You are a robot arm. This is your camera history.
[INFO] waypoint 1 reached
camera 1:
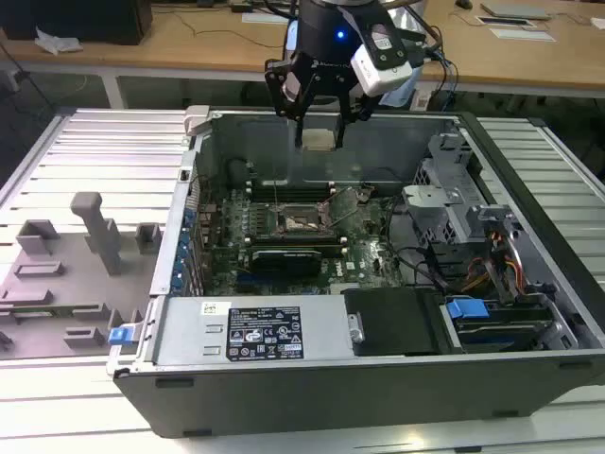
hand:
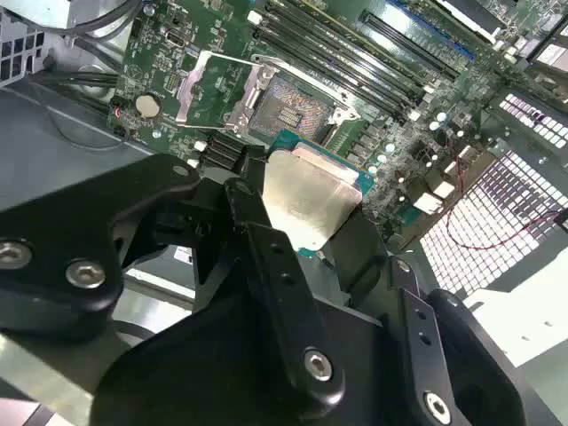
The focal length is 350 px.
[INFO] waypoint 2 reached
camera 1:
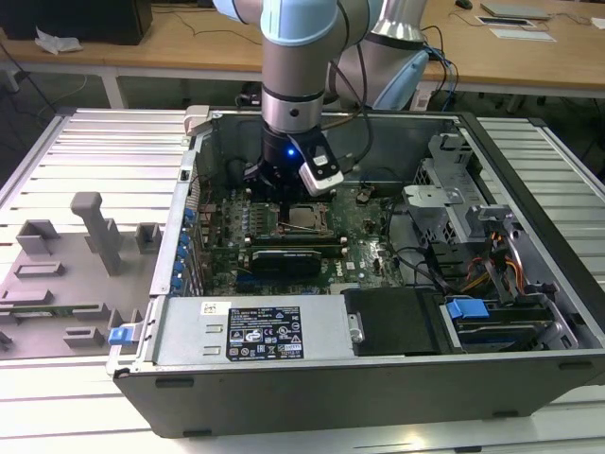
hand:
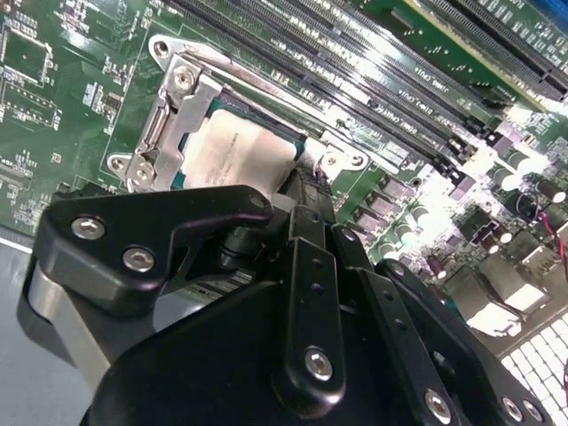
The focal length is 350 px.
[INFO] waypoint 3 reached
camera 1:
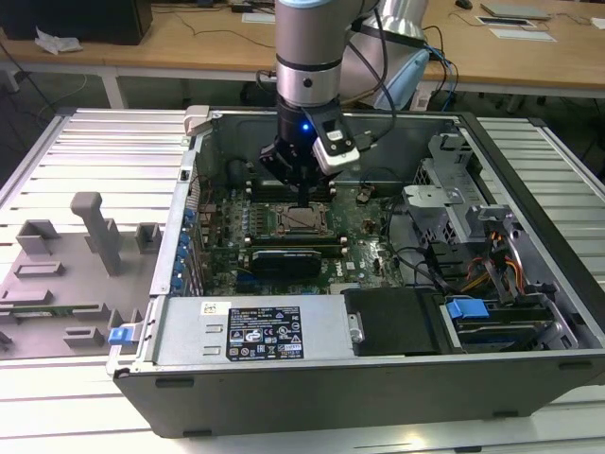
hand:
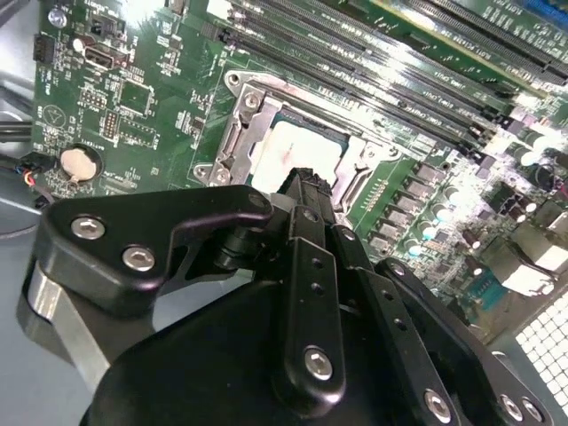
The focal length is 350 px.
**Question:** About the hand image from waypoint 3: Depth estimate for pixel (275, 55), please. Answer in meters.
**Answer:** 0.171 meters

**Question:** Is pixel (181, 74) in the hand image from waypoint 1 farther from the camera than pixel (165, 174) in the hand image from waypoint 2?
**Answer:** yes

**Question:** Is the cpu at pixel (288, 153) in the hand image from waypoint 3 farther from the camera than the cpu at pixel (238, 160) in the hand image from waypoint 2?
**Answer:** yes

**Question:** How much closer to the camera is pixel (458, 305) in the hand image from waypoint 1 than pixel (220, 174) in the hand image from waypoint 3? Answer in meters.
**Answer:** 0.091 meters

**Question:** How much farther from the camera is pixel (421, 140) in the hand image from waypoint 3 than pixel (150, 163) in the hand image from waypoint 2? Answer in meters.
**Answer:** 0.037 meters

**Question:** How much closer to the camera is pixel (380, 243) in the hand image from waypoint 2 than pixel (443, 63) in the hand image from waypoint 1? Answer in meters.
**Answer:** 0.086 meters

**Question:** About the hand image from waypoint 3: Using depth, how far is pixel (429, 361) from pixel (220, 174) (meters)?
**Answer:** 0.151 meters

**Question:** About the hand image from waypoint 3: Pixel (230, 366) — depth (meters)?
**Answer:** 0.063 meters

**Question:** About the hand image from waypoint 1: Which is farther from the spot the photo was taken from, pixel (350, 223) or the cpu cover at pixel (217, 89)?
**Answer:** the cpu cover at pixel (217, 89)

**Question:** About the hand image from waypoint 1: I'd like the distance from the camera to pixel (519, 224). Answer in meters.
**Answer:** 0.249 meters

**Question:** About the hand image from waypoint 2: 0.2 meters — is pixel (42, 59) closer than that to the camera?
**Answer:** yes

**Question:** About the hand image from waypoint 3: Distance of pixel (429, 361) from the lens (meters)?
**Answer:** 0.075 meters

